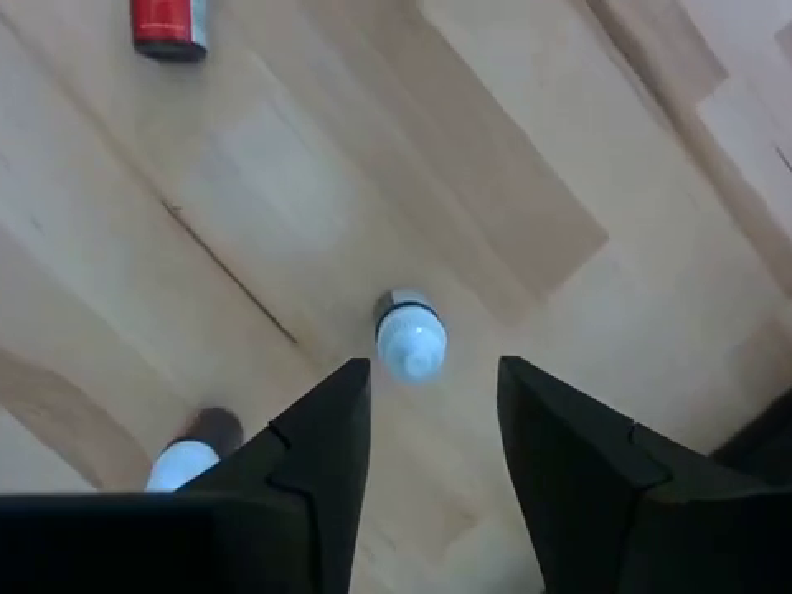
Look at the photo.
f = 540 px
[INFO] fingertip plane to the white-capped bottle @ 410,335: 2.4 cm.
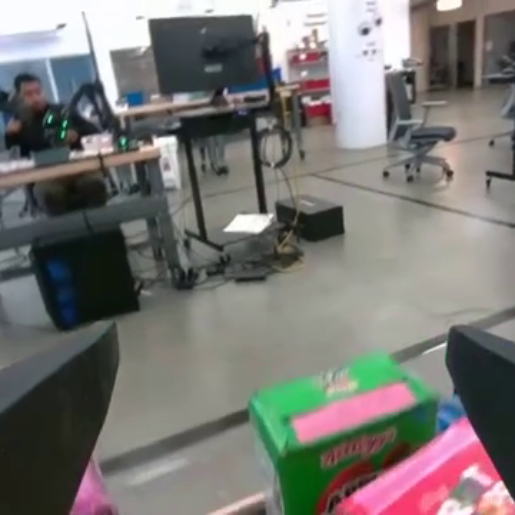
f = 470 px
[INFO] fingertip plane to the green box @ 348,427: 5.7 cm.
